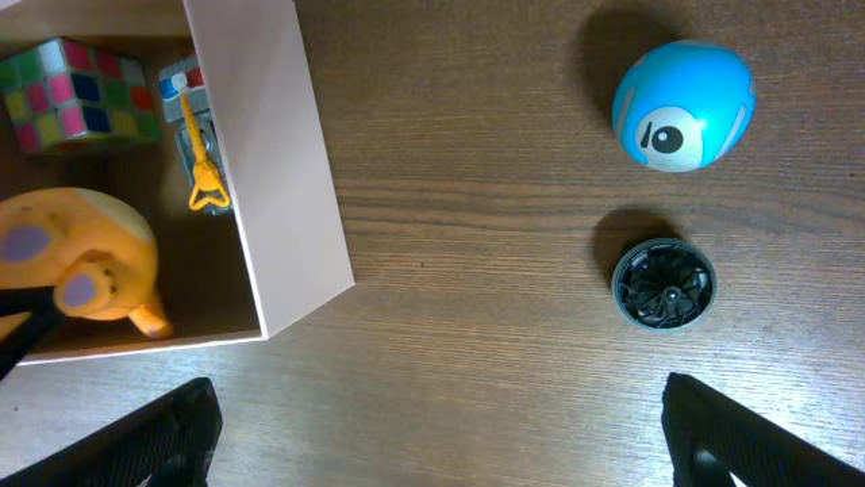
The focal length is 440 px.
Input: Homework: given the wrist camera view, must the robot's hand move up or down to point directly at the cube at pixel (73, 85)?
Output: up
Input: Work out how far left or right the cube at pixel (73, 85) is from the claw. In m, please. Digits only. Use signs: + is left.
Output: 0.213
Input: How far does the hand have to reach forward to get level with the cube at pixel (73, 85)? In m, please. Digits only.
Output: 0.201
